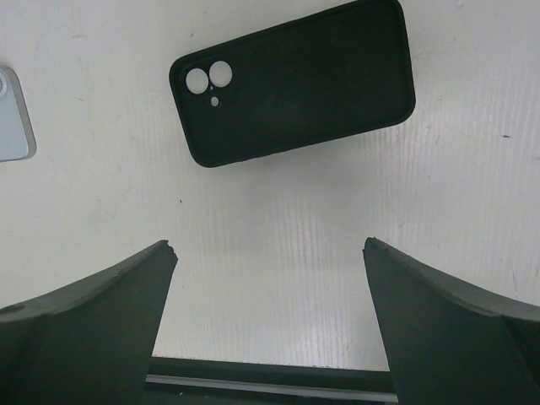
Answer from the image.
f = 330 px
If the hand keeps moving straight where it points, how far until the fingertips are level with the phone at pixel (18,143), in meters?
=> 0.121 m or so.
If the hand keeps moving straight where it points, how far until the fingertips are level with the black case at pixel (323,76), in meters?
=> 0.114 m or so.
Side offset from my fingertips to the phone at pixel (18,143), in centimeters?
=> Just about 19.8 cm left.
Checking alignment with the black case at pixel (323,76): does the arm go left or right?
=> The answer is right.
